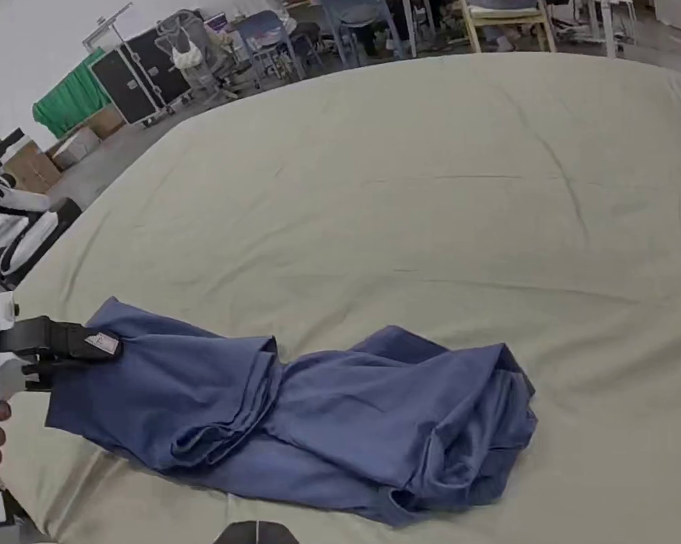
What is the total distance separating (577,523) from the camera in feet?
0.716

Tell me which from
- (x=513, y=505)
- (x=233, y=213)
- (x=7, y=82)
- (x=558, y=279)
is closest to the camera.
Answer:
(x=513, y=505)

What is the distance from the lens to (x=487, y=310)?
38.7 cm

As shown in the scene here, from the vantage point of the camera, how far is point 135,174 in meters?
1.243

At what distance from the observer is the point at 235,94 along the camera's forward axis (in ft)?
12.627

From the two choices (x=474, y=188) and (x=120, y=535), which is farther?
(x=474, y=188)

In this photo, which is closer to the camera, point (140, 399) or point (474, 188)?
point (140, 399)

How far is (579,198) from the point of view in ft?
1.565

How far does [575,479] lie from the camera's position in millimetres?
244

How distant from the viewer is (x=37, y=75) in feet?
20.370

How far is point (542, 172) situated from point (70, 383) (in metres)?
0.669

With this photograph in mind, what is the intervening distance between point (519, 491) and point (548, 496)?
2.4 cm

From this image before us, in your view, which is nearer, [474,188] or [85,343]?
[85,343]

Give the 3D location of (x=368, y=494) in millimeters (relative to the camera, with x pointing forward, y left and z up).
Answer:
(272, -28, -171)

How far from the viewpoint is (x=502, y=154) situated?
1.976ft

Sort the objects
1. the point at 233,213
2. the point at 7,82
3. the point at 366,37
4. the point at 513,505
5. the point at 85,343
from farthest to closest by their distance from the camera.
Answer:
the point at 7,82 → the point at 366,37 → the point at 233,213 → the point at 85,343 → the point at 513,505

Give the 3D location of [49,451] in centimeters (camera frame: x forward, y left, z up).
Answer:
(39.4, 40.8, -23.9)

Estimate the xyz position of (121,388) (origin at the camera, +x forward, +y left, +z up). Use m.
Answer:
(0.323, 0.212, -0.108)

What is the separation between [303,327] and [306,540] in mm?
236

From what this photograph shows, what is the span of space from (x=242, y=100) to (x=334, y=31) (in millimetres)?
1935

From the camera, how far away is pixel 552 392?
0.303 m

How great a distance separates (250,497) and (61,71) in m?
9.636

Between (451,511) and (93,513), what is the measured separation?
37.8cm
